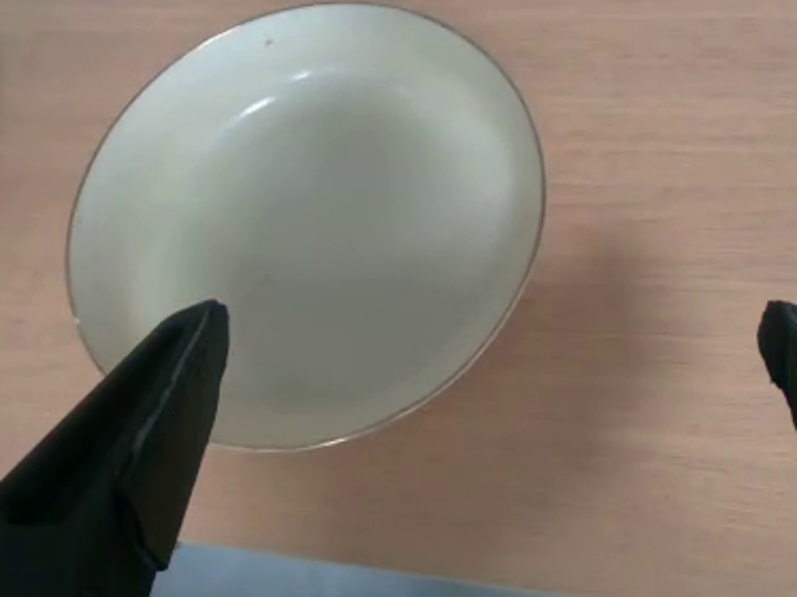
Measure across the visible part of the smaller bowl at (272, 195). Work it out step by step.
Actual span ≈ 12.6 cm
Edge pixels: (131, 105), (491, 336)
Apparent span = √((491 - 131)² + (336 - 105)²) = 428 px
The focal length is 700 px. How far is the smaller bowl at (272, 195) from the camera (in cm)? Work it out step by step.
Depth = focal length · actual span / apparent span = 700 · 12.6 / 428 = 20.6 cm
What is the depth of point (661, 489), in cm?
17.7
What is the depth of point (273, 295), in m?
0.209
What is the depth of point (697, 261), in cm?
19.9
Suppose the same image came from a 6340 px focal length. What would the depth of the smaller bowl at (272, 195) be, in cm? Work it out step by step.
Depth = focal length · actual span / apparent span = 6340 · 12.6 / 428 = 186.6 cm
